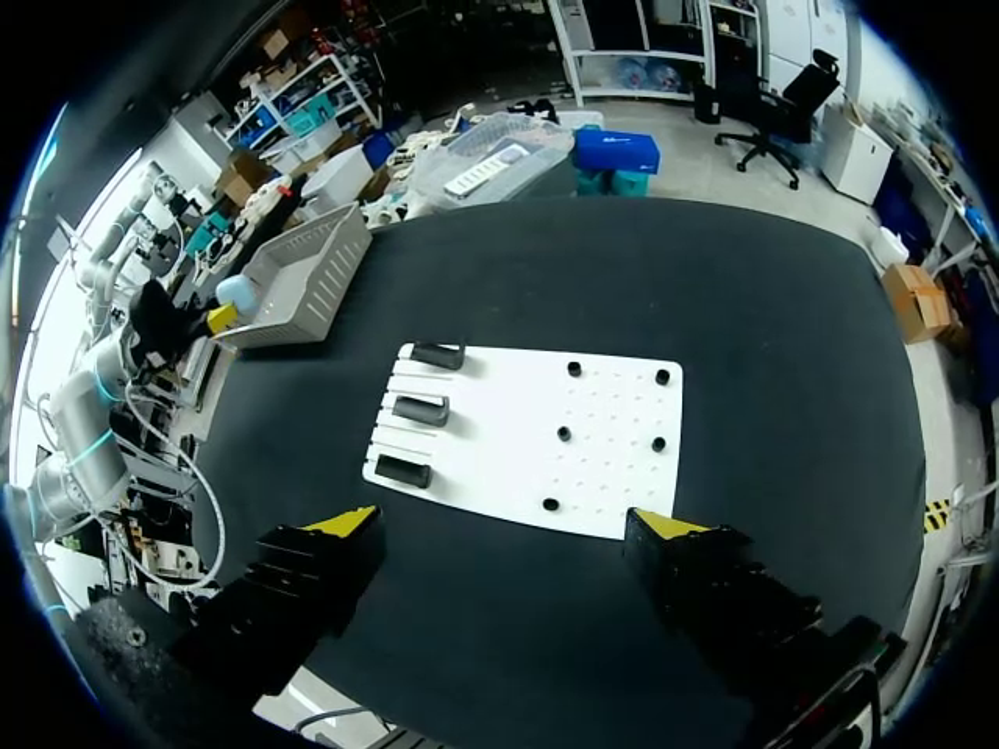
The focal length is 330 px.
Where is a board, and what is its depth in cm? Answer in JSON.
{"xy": [531, 429], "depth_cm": 28.7}
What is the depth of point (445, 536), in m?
0.278
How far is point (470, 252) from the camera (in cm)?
41.4
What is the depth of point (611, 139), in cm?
96.7
